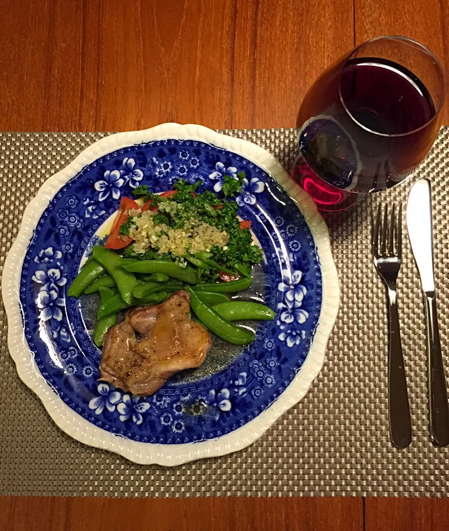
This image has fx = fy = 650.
In terms of distance to the camera, which is greater: the wine glass at (368, 121) or the silver fork at (390, 275)?
the silver fork
I'd like the distance from the camera to the green snap pea at (164, 269). Round it. Say it as you would aloud.
fifty centimetres
What is the distance between the tomato slice at (118, 223) and the cooked chicken steak at (153, 345), measured point to point? Round it. Say it as you would aloud.
ten centimetres
From this vantage point, how far off is the tomato slice at (118, 223)? Round it. Say it as you would aloud.
fifty-two centimetres
How distant is the pile of snap peas at (160, 287) from point (171, 387)? Round it. Say it as you would aloud.
eight centimetres
How far away does the pile of snap peas at (160, 287) sit from the point where this was shot? Round it. Say it as you would aloud.
fifty-one centimetres
